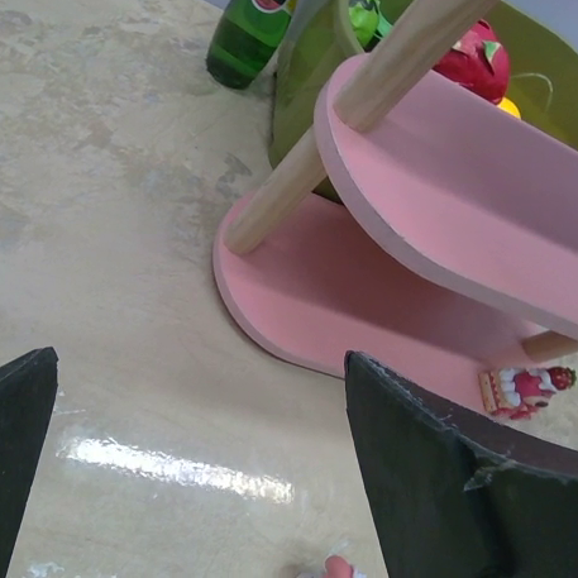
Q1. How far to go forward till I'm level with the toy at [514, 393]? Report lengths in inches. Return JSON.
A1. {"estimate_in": 5.4}

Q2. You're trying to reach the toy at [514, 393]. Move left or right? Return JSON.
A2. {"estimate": "right"}

